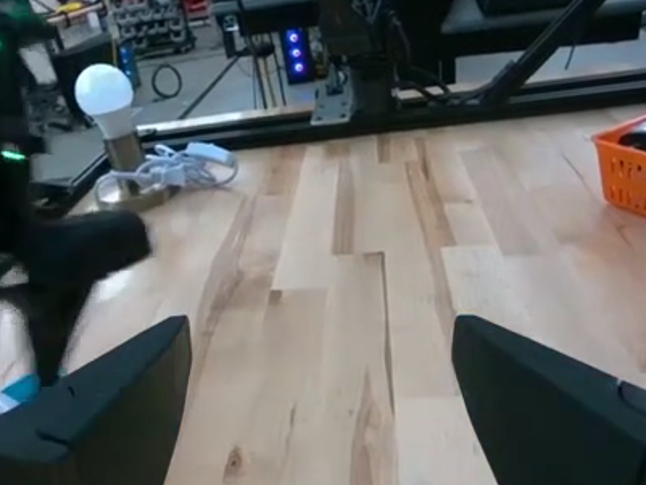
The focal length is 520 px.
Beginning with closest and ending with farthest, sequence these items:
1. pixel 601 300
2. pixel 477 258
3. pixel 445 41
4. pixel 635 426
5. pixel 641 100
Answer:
pixel 635 426 → pixel 601 300 → pixel 477 258 → pixel 641 100 → pixel 445 41

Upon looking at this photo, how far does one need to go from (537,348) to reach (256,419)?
22.9 centimetres

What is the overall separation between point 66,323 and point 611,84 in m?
0.657

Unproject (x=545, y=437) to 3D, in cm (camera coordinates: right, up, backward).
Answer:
(3.2, -2.9, -7.9)

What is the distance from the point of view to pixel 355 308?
14.50 inches

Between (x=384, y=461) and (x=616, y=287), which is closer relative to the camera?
(x=384, y=461)

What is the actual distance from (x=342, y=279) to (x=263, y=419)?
0.140 meters

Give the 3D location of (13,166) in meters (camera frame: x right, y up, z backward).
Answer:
(-0.162, 0.040, -0.259)

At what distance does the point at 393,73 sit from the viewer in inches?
25.55

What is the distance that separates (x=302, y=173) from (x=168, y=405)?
1.678 feet

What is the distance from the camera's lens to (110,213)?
0.828ft

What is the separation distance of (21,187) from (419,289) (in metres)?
0.263

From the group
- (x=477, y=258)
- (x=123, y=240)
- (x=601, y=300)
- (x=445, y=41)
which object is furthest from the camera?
(x=445, y=41)

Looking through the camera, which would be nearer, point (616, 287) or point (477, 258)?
point (616, 287)

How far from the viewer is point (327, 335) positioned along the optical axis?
34.7 cm

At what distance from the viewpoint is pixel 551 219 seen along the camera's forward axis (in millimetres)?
439

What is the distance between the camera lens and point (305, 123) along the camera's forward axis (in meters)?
0.680

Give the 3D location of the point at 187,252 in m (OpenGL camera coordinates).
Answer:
(-0.124, -0.009, -0.468)

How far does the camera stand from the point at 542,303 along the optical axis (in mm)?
351

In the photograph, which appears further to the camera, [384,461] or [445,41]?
[445,41]

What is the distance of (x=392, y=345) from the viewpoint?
0.333m

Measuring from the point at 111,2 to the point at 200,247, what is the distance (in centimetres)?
499.5

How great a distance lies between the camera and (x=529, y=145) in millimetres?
568
